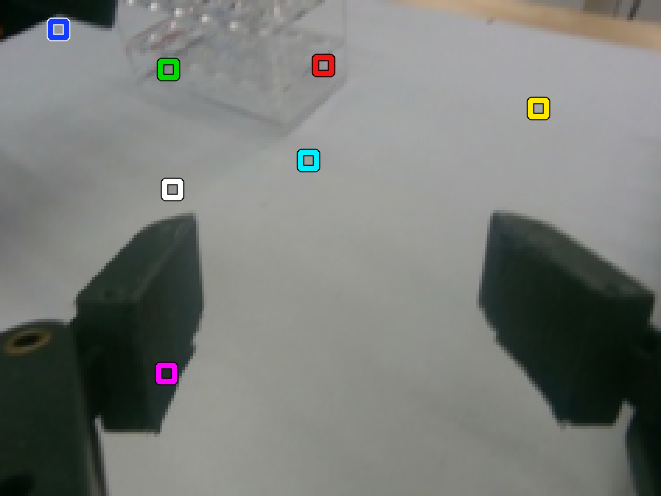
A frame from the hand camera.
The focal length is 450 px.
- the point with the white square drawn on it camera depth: 27.5 cm
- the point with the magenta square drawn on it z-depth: 7.8 cm
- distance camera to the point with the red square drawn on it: 34.9 cm
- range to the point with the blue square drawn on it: 43.7 cm
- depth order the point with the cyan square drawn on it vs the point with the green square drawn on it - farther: The point with the green square drawn on it
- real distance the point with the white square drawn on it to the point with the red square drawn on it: 15.9 cm
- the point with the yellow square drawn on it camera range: 31.3 cm
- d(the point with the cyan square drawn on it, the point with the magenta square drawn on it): 22.5 cm
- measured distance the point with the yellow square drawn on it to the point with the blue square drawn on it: 45.1 cm
